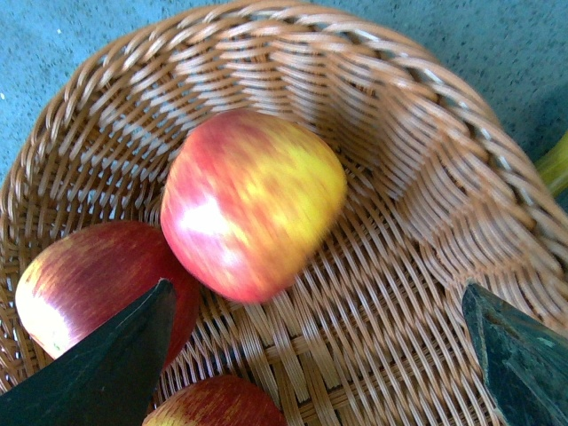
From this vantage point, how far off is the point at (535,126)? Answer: Estimated at 7.2 in.
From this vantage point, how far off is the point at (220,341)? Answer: Estimated at 7.7 in.
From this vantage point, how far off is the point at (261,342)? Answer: Estimated at 7.5 in.
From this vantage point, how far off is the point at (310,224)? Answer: Estimated at 4.8 in.
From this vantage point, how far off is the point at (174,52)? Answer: Estimated at 6.4 in.
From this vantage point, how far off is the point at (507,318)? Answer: Estimated at 3.2 in.
